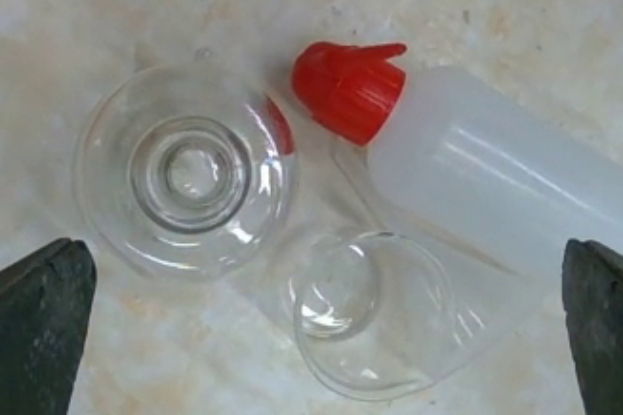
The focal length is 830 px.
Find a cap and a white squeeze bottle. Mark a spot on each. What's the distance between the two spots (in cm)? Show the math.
Cap: at (347, 79), depth ≈ 30.4 cm
White squeeze bottle: at (475, 166), depth ≈ 31.0 cm
Gap in the image plane ≈ 5.8 cm
Depth gap = 31.0 - 30.4 = 0.6 cm
Total distance = √(gap in the image plane² + depth gap²) = √(5.8² + 0.6²) = 5.8 cm
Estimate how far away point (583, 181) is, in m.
0.318
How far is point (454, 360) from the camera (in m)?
0.357
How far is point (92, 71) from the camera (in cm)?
32.5
